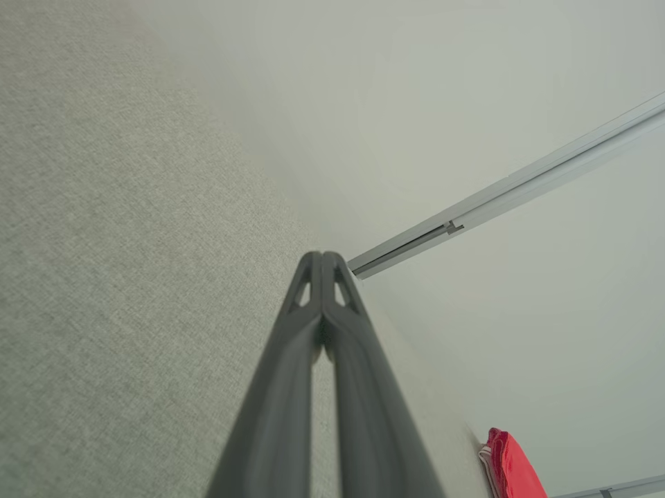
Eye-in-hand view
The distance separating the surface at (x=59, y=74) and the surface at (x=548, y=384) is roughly 1152mm.
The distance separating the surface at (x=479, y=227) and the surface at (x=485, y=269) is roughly 110mm.
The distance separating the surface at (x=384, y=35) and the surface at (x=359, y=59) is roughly 58mm.
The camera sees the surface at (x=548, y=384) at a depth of 919mm.
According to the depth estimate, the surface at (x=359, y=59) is 603mm from the camera.
